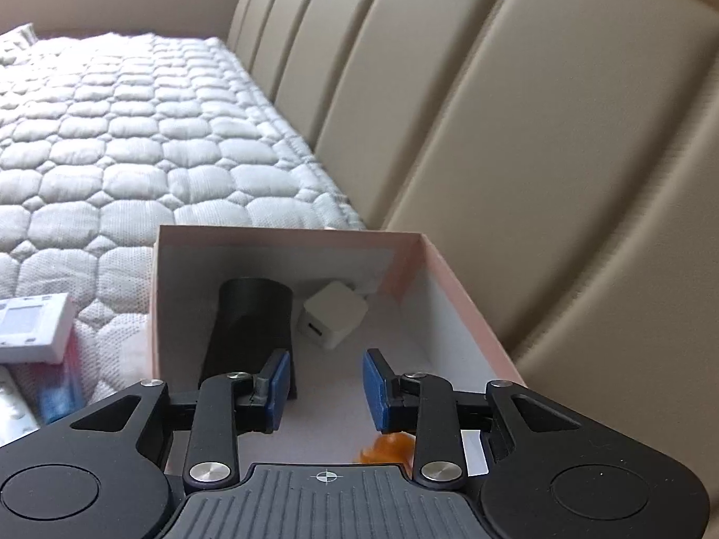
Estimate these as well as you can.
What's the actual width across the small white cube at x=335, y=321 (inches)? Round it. Approx. 2 in.
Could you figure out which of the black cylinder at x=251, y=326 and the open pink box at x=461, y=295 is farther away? The open pink box.
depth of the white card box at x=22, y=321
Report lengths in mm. Approx. 194 mm.
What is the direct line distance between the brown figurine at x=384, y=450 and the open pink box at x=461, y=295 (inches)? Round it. Approx. 5 in.
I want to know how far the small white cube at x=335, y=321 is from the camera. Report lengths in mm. Approx. 275 mm.
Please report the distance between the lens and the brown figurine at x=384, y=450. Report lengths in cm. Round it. Approx. 20 cm.
